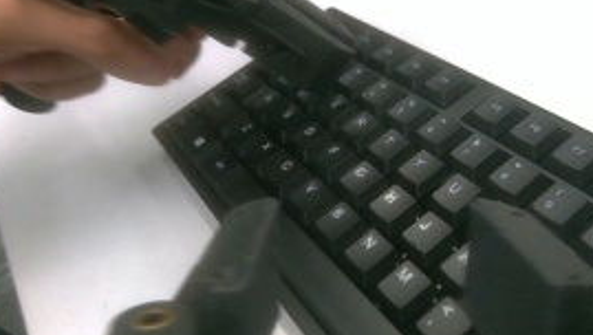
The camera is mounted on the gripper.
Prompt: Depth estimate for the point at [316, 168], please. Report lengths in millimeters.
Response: 205 mm

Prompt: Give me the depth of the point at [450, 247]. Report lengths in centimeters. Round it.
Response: 16 cm

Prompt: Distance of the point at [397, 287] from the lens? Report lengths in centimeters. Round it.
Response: 15 cm

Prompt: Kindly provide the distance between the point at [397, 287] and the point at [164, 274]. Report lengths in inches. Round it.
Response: 4 in

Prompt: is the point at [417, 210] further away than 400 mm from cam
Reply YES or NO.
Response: NO

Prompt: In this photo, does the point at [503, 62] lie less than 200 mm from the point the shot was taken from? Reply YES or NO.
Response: NO

